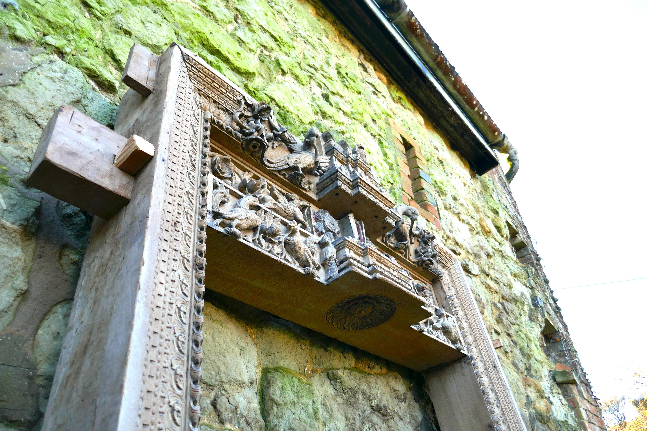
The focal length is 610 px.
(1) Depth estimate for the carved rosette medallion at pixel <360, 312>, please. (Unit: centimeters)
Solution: 160.6 centimeters.
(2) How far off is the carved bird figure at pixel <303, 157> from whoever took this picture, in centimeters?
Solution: I'd estimate 169.0 centimeters.
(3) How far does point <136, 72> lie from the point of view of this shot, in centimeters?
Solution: Roughly 134.5 centimeters from the viewpoint.
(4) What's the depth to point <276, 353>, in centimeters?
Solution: Close to 151.8 centimeters.
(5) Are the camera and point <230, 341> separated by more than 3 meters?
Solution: Nope
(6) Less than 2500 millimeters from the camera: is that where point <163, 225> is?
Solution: Yep
